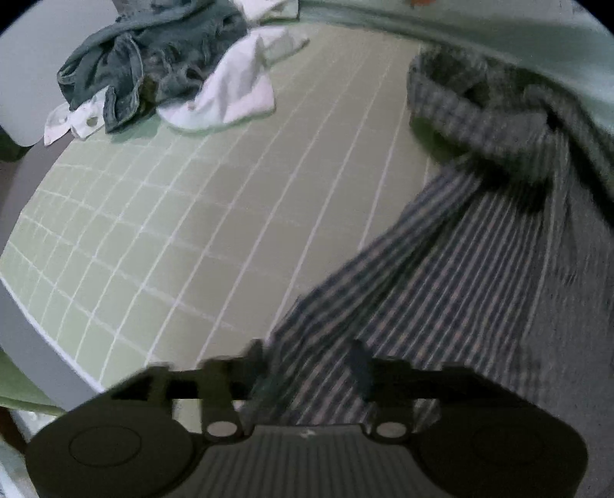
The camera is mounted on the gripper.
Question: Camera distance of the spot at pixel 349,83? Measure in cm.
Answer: Roughly 31.5 cm.

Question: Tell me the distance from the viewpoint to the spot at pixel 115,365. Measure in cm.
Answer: Close to 20.6 cm.

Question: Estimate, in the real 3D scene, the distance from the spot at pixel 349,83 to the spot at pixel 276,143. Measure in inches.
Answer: Approximately 6.0 in.

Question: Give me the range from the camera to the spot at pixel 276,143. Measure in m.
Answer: Maybe 0.278 m.

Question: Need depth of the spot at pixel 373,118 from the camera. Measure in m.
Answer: It's about 0.288 m away.

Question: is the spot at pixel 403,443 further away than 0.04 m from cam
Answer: yep

